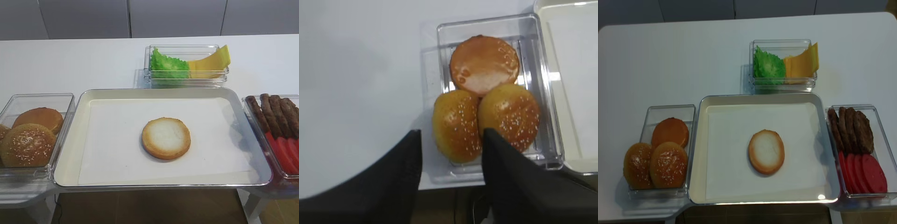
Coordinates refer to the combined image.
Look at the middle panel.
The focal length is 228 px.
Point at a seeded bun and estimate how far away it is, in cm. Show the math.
Location: (457, 126)
Edge pixels: (454, 90), (458, 163)
Size in the image = sqrt((458 - 454)^2 + (163 - 90)^2) = 73 px
Real size: about 8.4 cm
Depth = focal length * real size / size in the image = 228 * 8.4 / 73 = 26.2 cm
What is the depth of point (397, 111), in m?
0.339
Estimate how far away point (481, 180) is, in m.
0.312
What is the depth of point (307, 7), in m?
0.385
